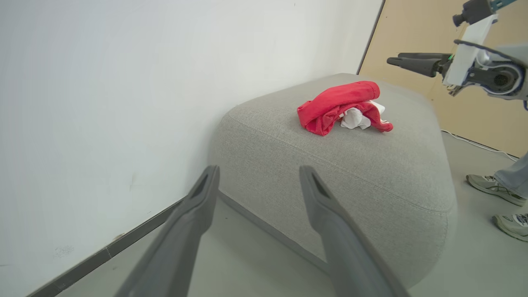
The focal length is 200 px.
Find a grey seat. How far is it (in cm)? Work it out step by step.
Pixel: (330, 164)
Opposite edges: (214, 131), (457, 203)
Size in the image = sqrt((457 - 214)^2 + (203 - 131)^2) = 253 px
Physical size: about 52.0 cm
Distance from the camera = focal length * physical size / size in the image = 200 * 52.0 / 253 = 41.1 cm
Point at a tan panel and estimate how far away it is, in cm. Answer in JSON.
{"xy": [413, 33], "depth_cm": 140.9}
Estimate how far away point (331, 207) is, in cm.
7.7
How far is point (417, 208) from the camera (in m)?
0.322
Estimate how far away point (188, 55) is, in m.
0.420
